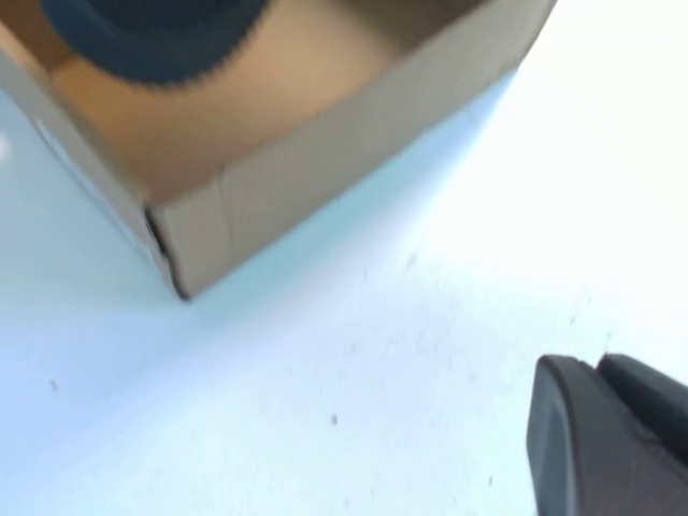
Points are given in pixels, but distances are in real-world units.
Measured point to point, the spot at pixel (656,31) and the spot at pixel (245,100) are 334 mm apart.
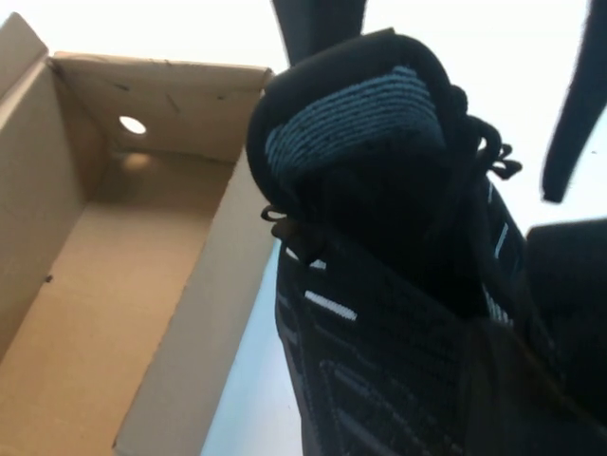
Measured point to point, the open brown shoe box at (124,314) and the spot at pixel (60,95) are 204 mm apart.
